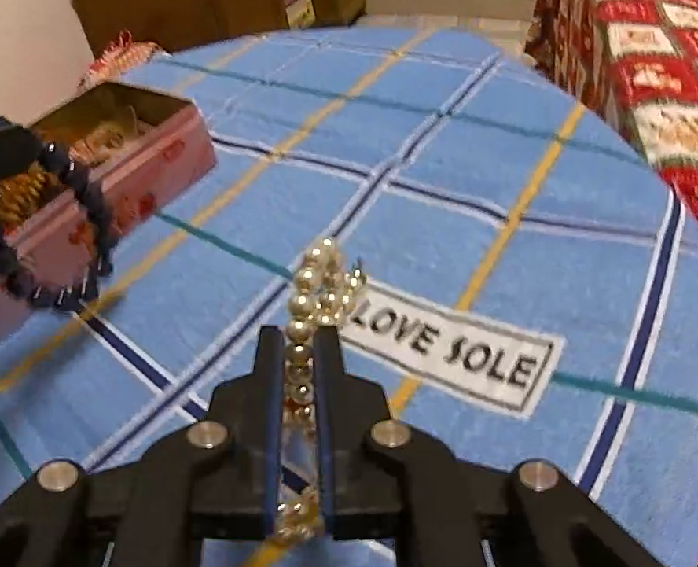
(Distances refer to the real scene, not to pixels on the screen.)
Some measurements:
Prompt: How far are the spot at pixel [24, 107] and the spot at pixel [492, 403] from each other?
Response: 1482 millimeters

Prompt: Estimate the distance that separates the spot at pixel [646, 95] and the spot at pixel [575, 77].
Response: 432 millimeters

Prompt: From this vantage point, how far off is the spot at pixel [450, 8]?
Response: 1956 millimeters

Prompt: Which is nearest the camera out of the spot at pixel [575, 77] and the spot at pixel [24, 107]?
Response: the spot at pixel [575, 77]

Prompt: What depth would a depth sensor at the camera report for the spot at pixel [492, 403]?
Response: 172 millimeters

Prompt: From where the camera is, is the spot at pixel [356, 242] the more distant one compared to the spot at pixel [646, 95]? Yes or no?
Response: no

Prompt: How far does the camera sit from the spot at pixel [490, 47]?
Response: 365 millimeters

